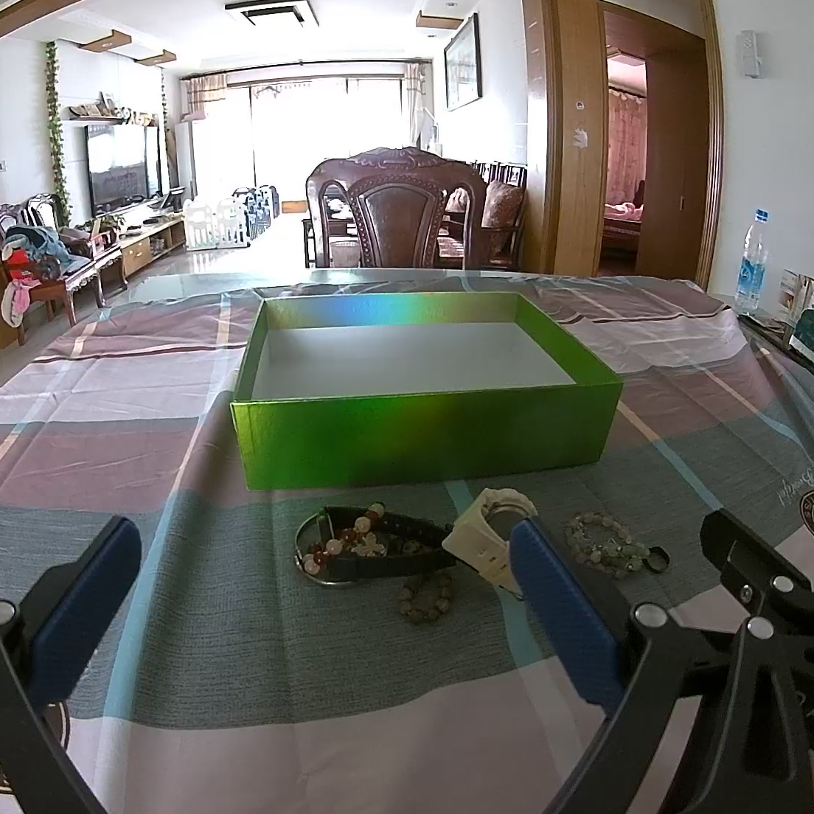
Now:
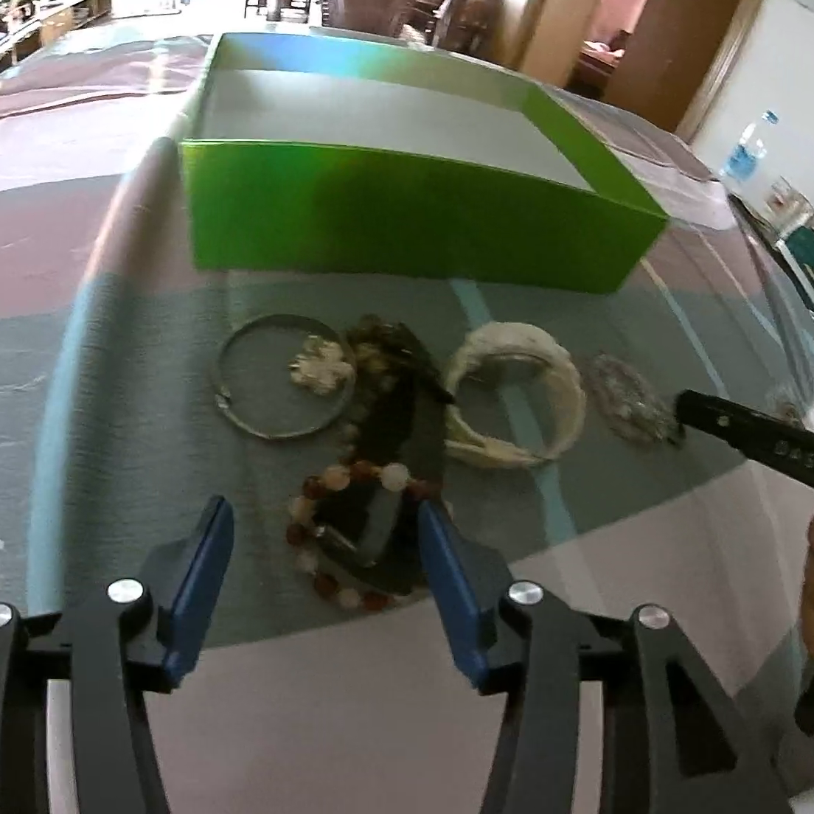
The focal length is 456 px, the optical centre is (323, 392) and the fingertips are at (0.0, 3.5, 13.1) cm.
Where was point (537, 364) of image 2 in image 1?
[515, 514]
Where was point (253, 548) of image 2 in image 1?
[281, 666]
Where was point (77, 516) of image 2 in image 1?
[156, 638]
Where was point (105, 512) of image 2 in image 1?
[176, 638]
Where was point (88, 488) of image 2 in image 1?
[166, 621]
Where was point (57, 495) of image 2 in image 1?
[143, 624]
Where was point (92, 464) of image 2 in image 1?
[171, 607]
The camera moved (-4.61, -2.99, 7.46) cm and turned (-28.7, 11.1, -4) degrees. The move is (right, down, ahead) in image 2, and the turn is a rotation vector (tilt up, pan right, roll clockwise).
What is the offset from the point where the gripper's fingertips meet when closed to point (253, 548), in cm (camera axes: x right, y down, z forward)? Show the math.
Match in image 1: (281, 666)
Lens distortion: too large to triangulate
Depth by eye ~ 15.1 cm
Right of the camera ~ -2.4 cm
Down from the camera ~ 5.5 cm
Offset = (right, down, depth) - fingertips = (-2.4, 5.5, 15.1) - (0.0, 3.5, 13.1) = (-2.4, 2.0, 2.0) cm
Would closing now pinch that exact spot? no
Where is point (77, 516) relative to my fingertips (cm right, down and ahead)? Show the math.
Match in image 1: (156, 638)
Lens distortion: too large to triangulate
Depth by eye ~ 13.6 cm
Right of the camera ~ -8.5 cm
Down from the camera ~ 4.3 cm
Offset = (right, down, depth) - fingertips = (-8.5, 4.3, 13.6) - (0.0, 3.5, 13.1) = (-8.5, 0.8, 0.5) cm
Would closing now pinch that exact spot? no
